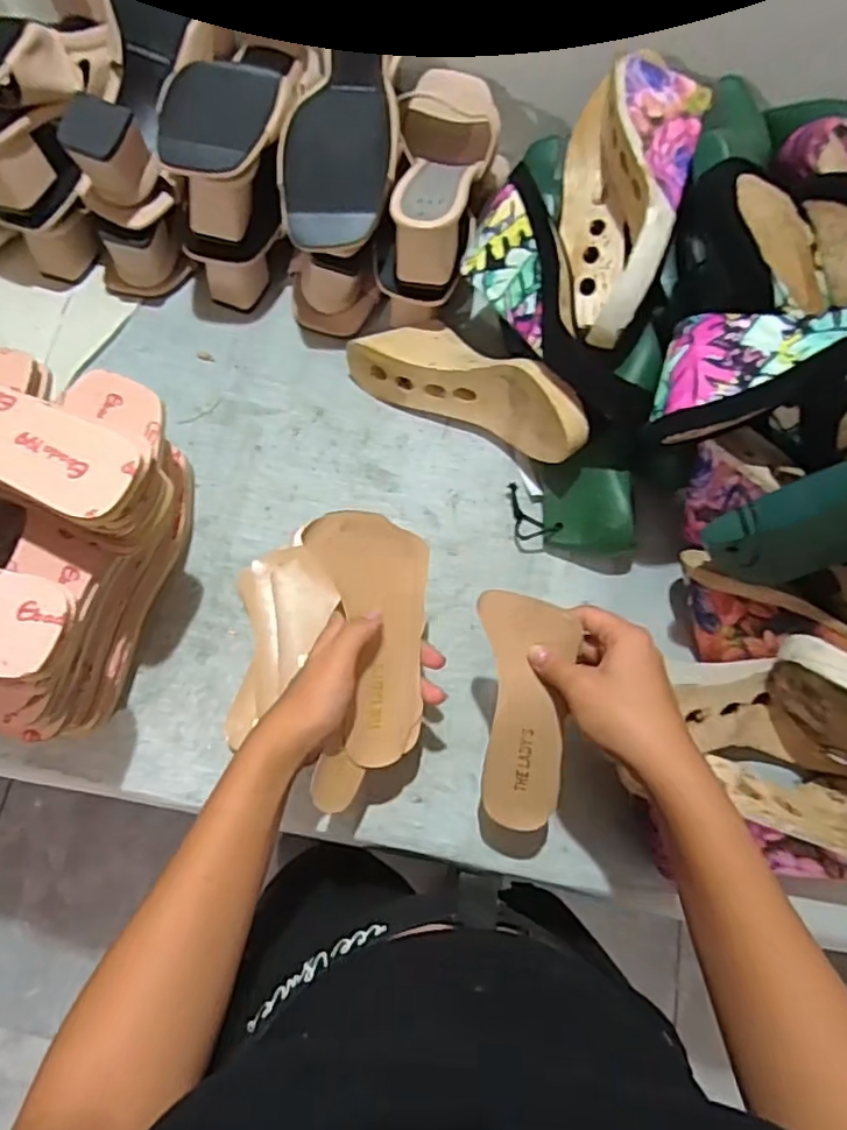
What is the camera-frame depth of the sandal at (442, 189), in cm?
58.7
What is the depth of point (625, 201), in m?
0.505
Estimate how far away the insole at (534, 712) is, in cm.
44.1
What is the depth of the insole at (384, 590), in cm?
45.3
